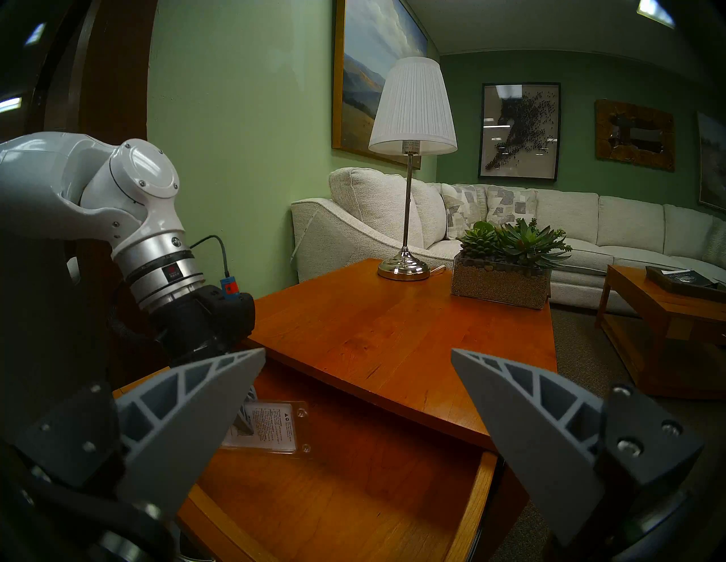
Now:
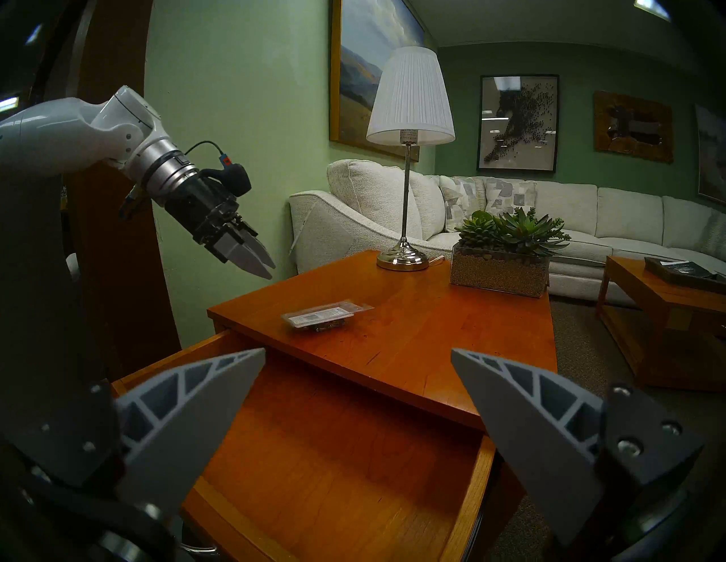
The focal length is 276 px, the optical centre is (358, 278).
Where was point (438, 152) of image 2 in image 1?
[440, 159]
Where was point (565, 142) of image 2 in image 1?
[566, 150]
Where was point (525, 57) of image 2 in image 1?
[527, 65]
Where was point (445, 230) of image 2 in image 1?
[446, 238]
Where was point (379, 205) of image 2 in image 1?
[380, 213]
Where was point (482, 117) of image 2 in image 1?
[484, 125]
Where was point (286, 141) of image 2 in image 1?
[289, 149]
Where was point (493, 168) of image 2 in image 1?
[494, 176]
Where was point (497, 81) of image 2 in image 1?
[499, 89]
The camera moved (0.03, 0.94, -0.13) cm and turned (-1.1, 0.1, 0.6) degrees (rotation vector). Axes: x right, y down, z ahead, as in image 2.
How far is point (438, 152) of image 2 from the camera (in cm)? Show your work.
In image 1: (440, 159)
Lens distortion: small
With the camera's turn undone = (440, 159) rotated by (1.1, -0.1, -0.6) degrees = (439, 152)
Shift in x = 439 - 438 = 1 px, too small to triangulate
Estimated depth: about 309.3 cm
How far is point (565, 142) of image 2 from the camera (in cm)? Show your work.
In image 1: (566, 150)
Lens distortion: too large to triangulate
Estimated depth: about 246.0 cm
